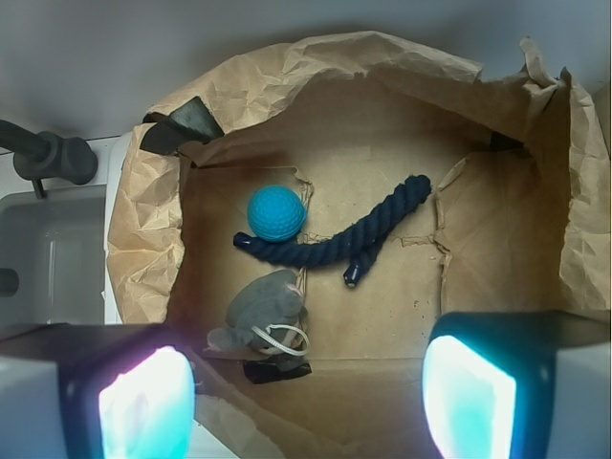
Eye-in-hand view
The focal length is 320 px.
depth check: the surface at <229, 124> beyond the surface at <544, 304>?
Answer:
Nope
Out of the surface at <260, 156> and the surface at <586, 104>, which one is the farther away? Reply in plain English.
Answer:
The more distant is the surface at <260, 156>.
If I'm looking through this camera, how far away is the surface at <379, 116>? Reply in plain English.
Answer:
It's 9.2 in away.
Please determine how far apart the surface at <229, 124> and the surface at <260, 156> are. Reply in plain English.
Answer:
roughly 3.5 in
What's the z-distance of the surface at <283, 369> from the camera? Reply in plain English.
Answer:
9.1 in.
